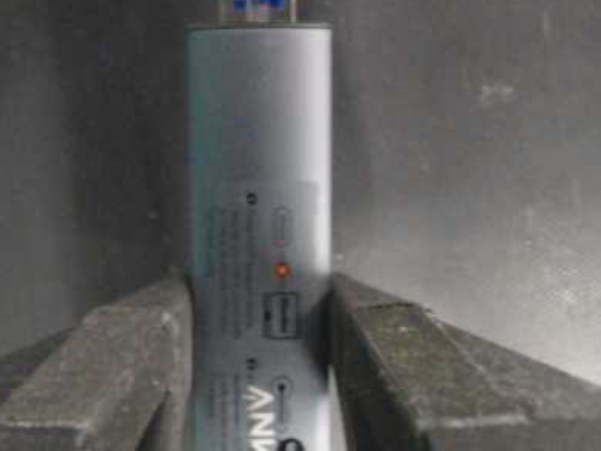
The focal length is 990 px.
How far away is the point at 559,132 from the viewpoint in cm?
20.1

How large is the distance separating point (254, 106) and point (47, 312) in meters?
0.07

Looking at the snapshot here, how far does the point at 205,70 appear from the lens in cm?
16.0

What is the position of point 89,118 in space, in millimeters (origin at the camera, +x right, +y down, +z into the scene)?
(-44, -22, 204)

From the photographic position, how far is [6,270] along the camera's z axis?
20.7 centimetres

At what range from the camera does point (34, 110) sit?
20.5 cm

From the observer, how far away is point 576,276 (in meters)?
0.20

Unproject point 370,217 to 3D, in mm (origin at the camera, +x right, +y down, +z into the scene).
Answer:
(14, -2, 203)

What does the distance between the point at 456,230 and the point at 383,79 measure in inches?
1.34

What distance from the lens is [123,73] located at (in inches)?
7.94

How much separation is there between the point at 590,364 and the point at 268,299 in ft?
0.26

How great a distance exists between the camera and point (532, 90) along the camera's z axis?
0.660 ft

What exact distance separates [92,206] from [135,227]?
0.035 ft

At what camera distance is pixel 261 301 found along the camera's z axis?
16.1cm

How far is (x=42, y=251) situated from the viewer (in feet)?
0.68

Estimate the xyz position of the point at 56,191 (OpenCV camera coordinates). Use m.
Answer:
(-0.051, -0.007, 0.207)

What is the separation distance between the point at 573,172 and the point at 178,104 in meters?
0.08

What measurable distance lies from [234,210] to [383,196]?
0.166 feet
